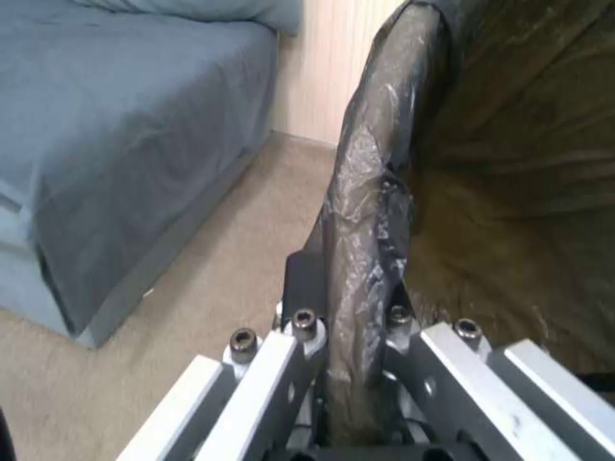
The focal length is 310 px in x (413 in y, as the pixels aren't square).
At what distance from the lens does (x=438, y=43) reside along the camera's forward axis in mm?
138

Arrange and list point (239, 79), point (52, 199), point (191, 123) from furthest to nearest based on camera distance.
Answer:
point (239, 79), point (191, 123), point (52, 199)

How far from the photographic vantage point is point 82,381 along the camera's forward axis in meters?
0.508

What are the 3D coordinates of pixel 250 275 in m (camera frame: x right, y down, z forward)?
(-0.121, 0.066, 0.688)

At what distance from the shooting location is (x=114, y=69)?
0.548 metres

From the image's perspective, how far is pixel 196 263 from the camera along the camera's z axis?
69.9cm

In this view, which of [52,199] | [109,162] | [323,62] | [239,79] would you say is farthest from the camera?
[323,62]

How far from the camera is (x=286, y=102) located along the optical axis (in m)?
1.087

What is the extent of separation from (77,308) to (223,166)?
1.232 ft

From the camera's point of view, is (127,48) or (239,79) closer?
(127,48)

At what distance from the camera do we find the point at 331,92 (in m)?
1.029

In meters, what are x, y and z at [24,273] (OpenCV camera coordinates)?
(-0.367, 0.038, 0.410)

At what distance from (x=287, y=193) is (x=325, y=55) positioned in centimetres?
35.6

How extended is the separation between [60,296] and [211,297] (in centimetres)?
28.3

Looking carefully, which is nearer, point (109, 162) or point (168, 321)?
point (109, 162)

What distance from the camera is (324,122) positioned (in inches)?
42.63

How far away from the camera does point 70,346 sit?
1.780 ft

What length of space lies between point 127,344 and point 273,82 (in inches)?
25.62

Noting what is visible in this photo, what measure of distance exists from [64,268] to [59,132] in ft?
0.419

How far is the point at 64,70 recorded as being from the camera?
1.704ft

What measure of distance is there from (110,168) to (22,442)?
0.317m

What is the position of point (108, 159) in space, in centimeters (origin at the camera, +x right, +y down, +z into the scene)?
(-26.4, -7.6, 42.0)

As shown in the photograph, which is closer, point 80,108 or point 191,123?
point 80,108
